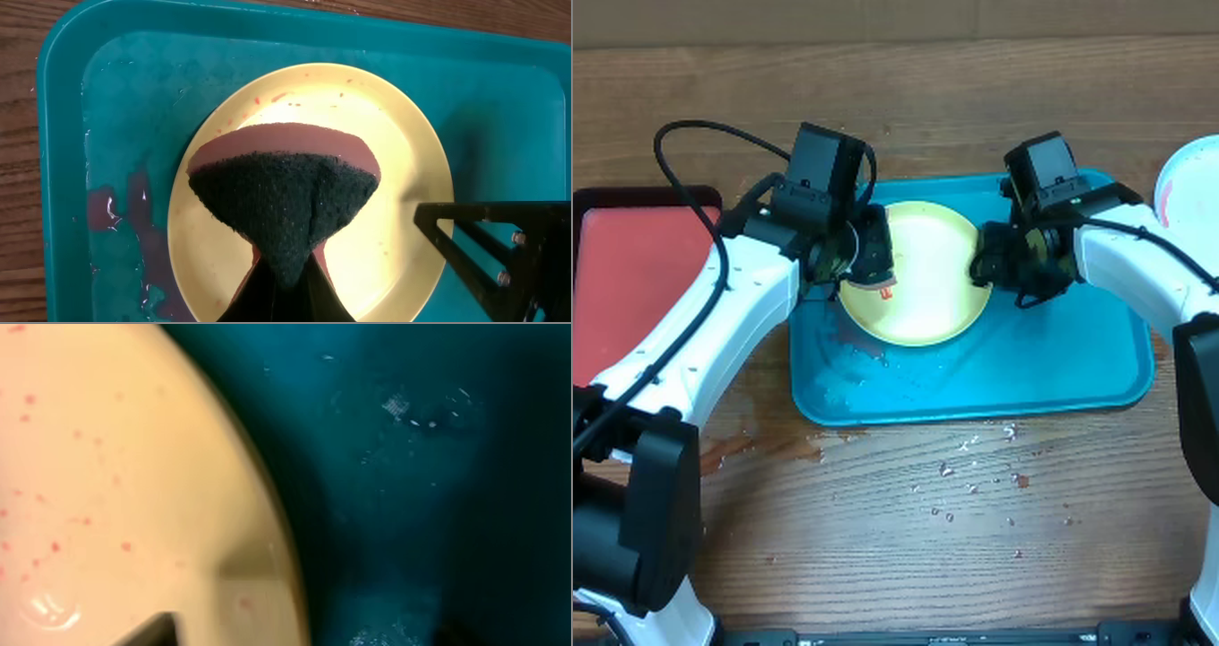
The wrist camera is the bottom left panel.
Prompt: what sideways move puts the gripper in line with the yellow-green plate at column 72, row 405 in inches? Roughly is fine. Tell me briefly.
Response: It comes to 2 in left.

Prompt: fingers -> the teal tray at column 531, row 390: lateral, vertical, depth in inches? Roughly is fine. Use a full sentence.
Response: The move is 2 in right, 2 in up and 0 in forward.

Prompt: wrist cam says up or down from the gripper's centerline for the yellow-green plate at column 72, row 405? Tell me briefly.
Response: Up, in the image.

